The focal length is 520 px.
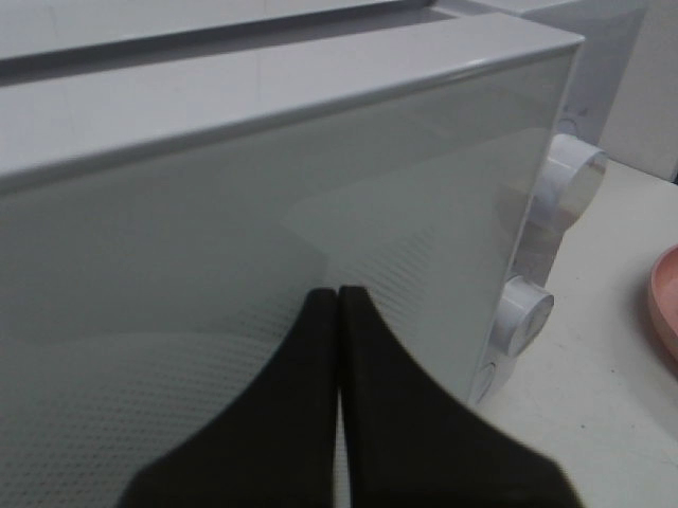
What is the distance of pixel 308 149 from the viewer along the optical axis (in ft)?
0.332

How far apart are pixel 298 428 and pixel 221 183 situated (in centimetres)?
4.4

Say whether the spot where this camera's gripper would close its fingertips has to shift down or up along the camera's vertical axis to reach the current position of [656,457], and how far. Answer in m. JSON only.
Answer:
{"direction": "down", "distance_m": 0.103}

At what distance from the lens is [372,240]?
5.04 inches

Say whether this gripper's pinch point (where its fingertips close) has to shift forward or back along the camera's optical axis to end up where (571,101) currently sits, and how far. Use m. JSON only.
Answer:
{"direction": "forward", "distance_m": 0.080}

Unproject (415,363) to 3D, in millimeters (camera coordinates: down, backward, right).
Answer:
(22, -86, 13)

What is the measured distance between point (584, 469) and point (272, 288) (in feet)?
0.910

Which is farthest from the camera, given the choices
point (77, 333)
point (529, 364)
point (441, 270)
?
point (529, 364)

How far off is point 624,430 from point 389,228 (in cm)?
28.6

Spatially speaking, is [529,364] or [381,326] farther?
[529,364]

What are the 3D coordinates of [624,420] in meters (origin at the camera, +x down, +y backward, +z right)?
(0.120, -0.333, 0.181)

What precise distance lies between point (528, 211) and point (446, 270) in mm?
44

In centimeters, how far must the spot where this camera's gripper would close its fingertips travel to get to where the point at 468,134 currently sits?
6.7

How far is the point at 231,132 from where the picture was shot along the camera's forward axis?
8.9 cm

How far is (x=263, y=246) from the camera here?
4.10 inches

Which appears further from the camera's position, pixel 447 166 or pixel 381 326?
pixel 447 166

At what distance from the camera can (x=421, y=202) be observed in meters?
0.134

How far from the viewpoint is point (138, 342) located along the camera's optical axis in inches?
3.73

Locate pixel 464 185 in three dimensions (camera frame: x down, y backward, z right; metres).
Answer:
(-0.013, -0.145, 0.035)

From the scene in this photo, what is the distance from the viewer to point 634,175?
626 mm

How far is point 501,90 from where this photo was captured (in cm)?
13.4

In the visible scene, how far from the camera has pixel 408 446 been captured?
0.202 feet

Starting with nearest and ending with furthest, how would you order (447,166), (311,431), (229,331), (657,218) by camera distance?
(311,431)
(229,331)
(447,166)
(657,218)

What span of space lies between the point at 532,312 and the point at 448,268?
0.091 m

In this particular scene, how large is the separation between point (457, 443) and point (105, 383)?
0.211ft

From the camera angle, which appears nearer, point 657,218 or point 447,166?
point 447,166

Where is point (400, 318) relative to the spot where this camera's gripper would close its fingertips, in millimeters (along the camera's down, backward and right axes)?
(-6, -36, 19)
